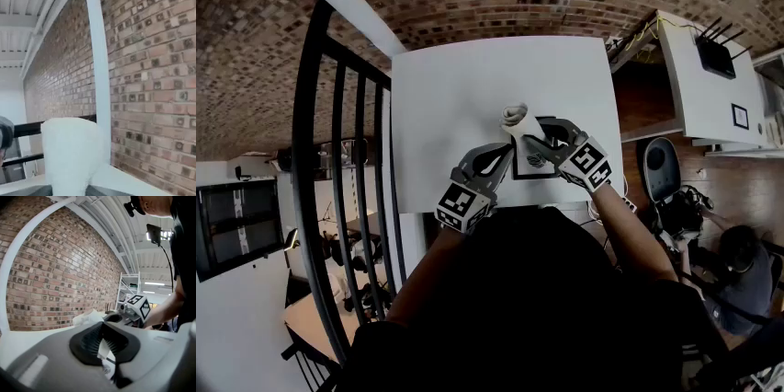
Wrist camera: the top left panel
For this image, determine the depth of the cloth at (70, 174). 9.1 cm
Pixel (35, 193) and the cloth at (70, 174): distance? 3.3 cm
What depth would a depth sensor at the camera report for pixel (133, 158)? 74.7 cm
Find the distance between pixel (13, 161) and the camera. 65.0 cm
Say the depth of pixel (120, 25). 82.4 cm
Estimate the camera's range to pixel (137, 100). 75.1 cm
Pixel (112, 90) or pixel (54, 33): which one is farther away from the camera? pixel (54, 33)
